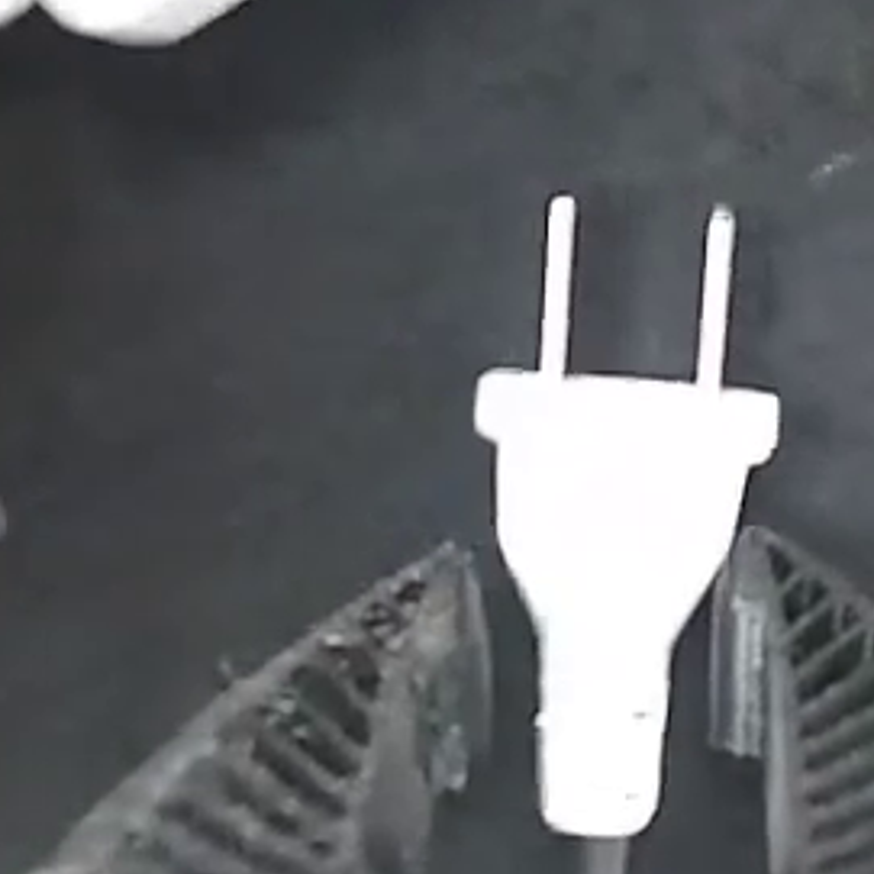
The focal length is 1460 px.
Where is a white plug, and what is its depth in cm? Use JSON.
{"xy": [620, 472], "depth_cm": 11.4}
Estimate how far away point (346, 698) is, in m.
0.106
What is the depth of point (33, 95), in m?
0.123
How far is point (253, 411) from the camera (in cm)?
12.7
